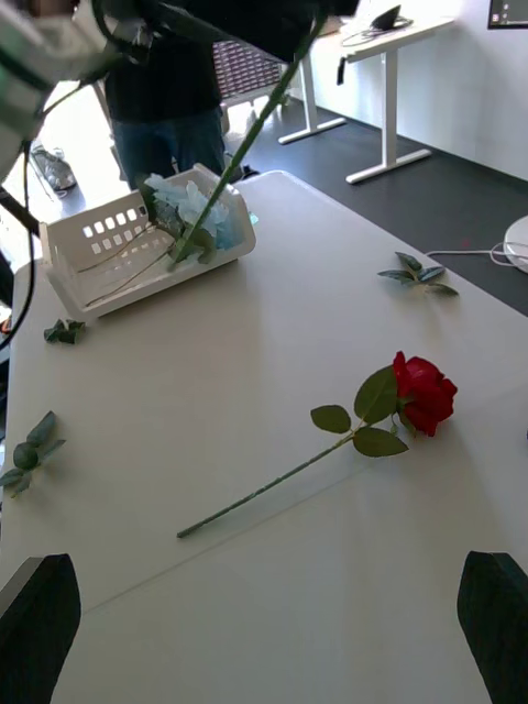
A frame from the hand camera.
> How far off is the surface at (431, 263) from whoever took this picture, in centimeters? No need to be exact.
The distance from the camera to the surface at (431, 263) is 72 cm.
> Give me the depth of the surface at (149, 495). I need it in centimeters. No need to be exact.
The depth of the surface at (149, 495) is 50 cm.
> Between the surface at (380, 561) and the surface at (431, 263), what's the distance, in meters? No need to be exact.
In the real scene, the surface at (380, 561) and the surface at (431, 263) are separated by 0.50 m, point to point.
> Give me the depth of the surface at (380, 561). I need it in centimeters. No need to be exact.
Measured from the camera, the surface at (380, 561) is 40 cm away.
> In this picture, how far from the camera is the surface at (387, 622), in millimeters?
From where the picture was taken, the surface at (387, 622) is about 365 mm away.
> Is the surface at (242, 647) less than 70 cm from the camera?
Yes.
